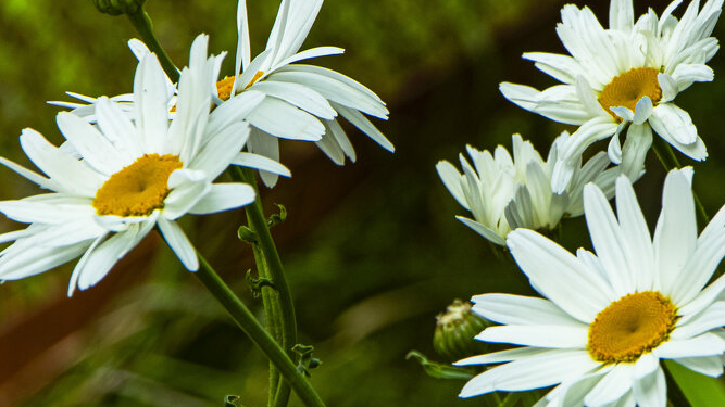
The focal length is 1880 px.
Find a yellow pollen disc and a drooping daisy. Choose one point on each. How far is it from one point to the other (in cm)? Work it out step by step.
Yellow pollen disc: at (630, 327), depth: about 40.8 cm
Drooping daisy: at (616, 315), depth: about 41.0 cm
Gap in the image plane: about 0.4 cm
Depth gap = 41.0 - 40.8 = 0.2 cm
Distance = sqrt(gap in the image plane^2 + depth gap^2) = sqrt(0.4^2 + 0.2^2) = 0.4 cm
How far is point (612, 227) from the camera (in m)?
0.422
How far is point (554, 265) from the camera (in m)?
0.416
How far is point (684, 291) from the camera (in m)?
0.411
